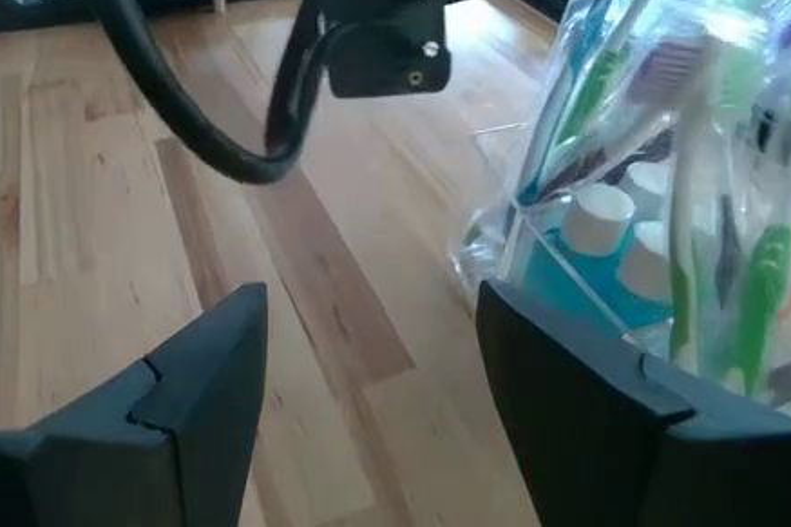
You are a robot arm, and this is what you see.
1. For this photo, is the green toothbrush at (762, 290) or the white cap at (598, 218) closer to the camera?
green toothbrush
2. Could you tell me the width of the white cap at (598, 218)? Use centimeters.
2
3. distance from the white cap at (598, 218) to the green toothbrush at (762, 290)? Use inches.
2
